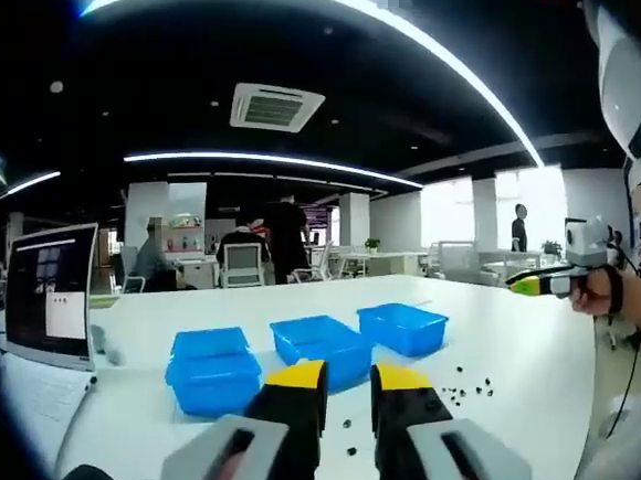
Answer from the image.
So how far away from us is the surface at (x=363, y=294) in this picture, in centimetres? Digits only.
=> 89.5
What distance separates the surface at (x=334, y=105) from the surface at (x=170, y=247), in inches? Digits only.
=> 127.8
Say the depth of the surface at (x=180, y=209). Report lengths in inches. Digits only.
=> 137.7
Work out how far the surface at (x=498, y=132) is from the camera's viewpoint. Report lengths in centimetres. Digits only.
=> 251.7
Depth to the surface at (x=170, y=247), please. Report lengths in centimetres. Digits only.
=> 330.2
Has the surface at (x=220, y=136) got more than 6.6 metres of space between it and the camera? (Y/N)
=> N.
